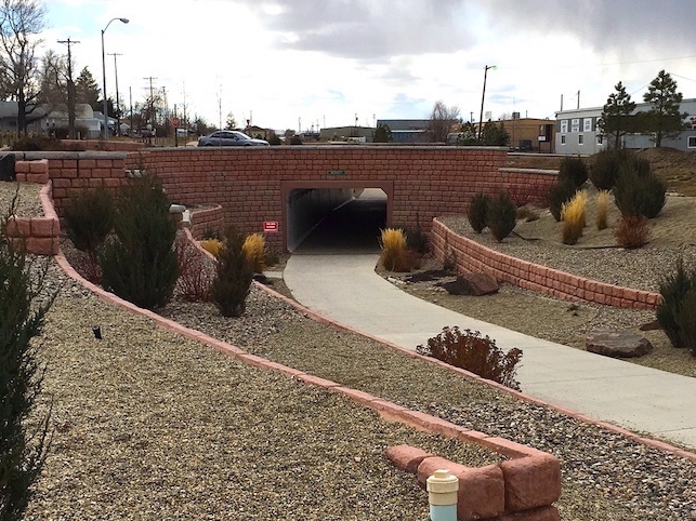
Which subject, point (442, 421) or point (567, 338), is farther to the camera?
point (567, 338)

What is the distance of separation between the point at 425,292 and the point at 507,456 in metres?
15.9

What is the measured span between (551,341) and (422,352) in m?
4.01

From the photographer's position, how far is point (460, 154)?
35.6m

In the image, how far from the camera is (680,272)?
1369 centimetres

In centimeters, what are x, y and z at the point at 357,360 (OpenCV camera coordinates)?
(10, 108, 957)

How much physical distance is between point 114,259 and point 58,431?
690cm

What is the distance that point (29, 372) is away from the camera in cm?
331

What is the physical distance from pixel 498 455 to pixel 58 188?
14.1 m

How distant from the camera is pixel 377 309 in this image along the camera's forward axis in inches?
717

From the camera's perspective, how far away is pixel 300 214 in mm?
42600

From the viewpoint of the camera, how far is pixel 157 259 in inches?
476

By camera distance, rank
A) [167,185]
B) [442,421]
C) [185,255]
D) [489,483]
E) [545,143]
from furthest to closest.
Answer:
[545,143] > [167,185] > [185,255] > [442,421] > [489,483]

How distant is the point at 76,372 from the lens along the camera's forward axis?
6.91 meters

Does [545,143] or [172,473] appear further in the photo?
[545,143]

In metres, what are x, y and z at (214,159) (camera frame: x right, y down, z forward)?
(-5.25, -3.99, 34.94)

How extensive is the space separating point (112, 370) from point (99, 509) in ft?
8.94

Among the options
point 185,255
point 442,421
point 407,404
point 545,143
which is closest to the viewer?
point 442,421

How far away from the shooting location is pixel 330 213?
55.2m

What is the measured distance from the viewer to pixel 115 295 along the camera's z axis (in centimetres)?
1091

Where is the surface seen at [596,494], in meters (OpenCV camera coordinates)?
(1.79, 1.69, 6.47)

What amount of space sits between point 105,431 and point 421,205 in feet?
102

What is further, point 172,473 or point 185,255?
point 185,255
